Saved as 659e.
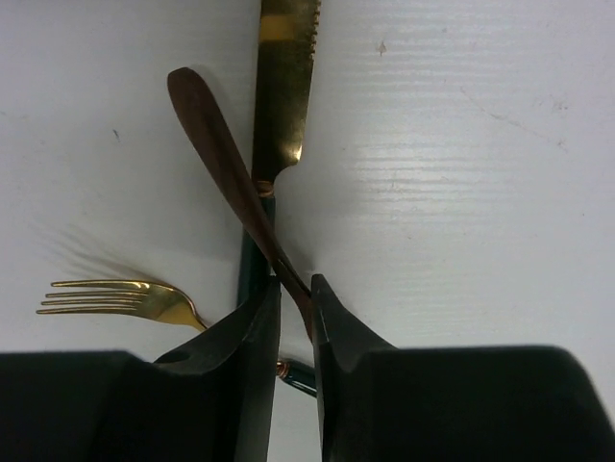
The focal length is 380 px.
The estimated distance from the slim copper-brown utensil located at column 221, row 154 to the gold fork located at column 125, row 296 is 3.4 inches.
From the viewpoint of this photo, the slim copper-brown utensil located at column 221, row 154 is 4.4 inches away.
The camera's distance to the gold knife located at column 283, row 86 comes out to 4.3 inches.
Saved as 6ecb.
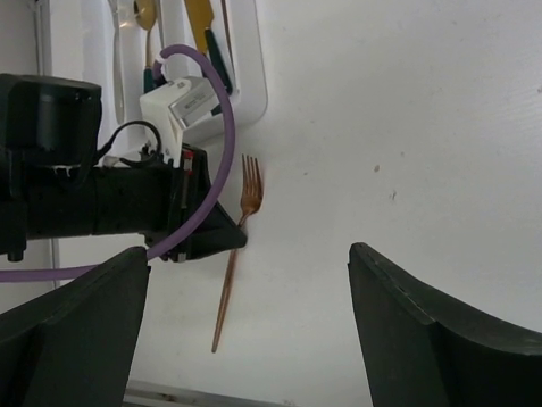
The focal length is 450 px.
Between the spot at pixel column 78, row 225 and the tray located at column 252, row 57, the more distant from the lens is the tray located at column 252, row 57.
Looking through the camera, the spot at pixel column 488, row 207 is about 12.9 inches away.
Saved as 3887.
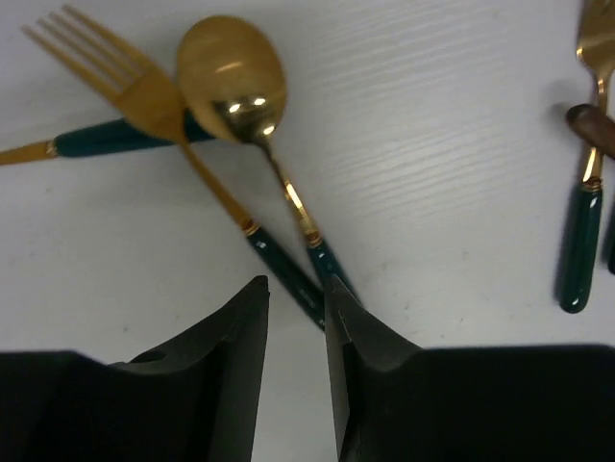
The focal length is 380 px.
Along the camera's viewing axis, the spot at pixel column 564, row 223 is 7.9 inches out.
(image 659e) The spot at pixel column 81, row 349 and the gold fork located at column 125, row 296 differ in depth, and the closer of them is the gold fork located at column 125, row 296.
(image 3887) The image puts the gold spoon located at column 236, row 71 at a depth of 5.5 inches.
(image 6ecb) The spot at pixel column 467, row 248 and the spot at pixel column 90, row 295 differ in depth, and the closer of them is the spot at pixel column 90, row 295.
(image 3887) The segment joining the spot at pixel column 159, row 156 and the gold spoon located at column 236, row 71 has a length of 2.1 inches.
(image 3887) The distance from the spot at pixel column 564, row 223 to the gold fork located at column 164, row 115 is 8.0 inches.
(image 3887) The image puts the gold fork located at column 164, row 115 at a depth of 5.7 inches.
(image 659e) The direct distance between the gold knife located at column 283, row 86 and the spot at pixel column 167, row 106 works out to 1.4 inches.
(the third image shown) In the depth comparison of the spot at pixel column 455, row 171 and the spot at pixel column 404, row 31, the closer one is the spot at pixel column 404, row 31.
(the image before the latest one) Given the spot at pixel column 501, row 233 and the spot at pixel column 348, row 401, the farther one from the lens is the spot at pixel column 348, row 401.
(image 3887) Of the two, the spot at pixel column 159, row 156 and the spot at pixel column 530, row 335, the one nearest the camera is the spot at pixel column 159, row 156.
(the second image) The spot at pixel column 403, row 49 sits 14.4 inches from the camera.
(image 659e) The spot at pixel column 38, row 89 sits 4.4 inches from the camera.
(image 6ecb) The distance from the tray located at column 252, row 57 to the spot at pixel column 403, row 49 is 6.0 inches.
